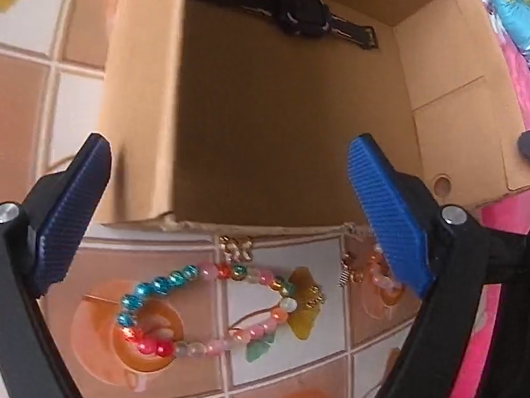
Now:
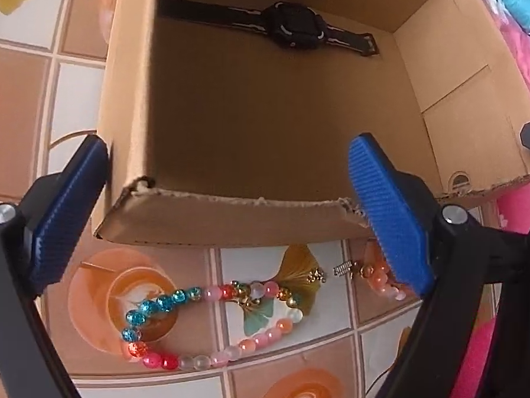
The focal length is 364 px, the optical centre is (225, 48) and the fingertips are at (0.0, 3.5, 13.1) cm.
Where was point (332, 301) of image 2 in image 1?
[328, 326]
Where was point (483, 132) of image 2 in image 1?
[471, 141]
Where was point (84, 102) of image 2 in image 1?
[85, 120]
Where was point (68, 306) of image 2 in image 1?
[71, 336]
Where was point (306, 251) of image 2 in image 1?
[307, 274]
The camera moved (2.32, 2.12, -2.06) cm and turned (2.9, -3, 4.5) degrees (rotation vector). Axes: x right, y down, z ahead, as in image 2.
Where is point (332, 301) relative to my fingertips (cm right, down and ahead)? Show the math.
Match in image 1: (328, 326)
Lens distortion: too large to triangulate
Estimated depth ≈ 19.6 cm
Right of the camera ≈ 7.3 cm
Down from the camera ≈ 17.2 cm
Offset = (right, down, depth) - fingertips = (7.3, 17.2, 19.6) - (0.0, 3.5, 13.1) = (7.3, 13.7, 6.5) cm
Between the fingers? no
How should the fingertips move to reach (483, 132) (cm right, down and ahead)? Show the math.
Match in image 1: (471, 141)
Lens distortion: too large to triangulate
Estimated depth ≈ 25.1 cm
Right of the camera ≈ 22.3 cm
Down from the camera ≈ 7.3 cm
Offset = (right, down, depth) - fingertips = (22.3, 7.3, 25.1) - (0.0, 3.5, 13.1) = (22.3, 3.8, 12.0) cm
Between the fingers? no
